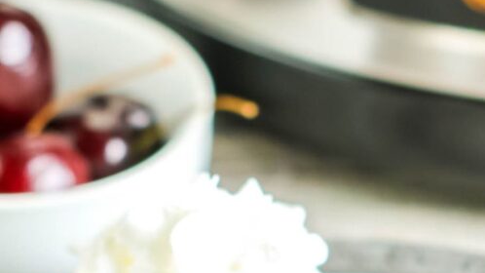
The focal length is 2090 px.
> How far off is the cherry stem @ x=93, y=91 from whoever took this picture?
Approximately 48.5 cm.
